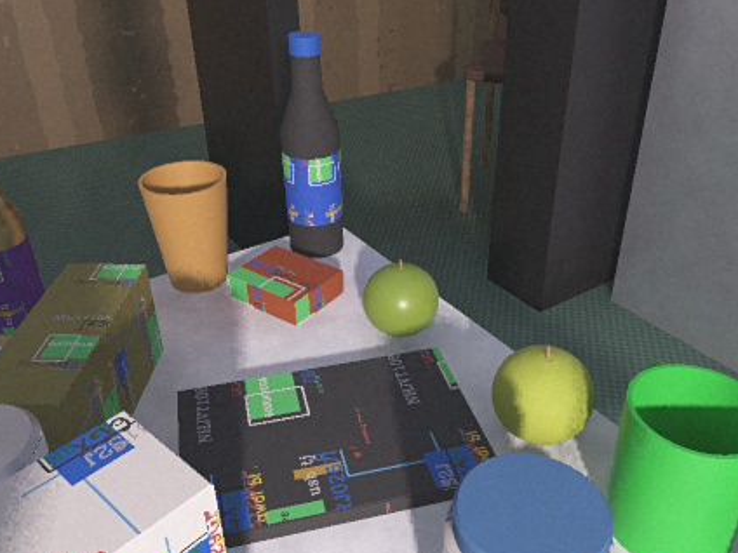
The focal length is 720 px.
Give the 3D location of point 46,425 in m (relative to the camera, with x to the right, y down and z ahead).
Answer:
(-0.207, 0.096, 0.465)

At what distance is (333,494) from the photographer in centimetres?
48.7

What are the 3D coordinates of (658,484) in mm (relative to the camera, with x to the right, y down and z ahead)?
(170, 122, 420)

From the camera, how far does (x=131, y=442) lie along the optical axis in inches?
12.83

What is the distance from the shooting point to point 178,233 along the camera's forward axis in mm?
685

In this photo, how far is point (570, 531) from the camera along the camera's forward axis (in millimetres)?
323

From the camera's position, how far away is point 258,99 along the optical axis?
1.719m

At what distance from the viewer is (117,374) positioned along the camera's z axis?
1.791 ft

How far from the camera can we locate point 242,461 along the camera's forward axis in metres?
0.514

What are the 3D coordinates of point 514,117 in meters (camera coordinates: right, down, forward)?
(0.345, -0.378, 1.701)

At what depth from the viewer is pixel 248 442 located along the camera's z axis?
530mm

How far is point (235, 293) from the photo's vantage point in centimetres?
71.2
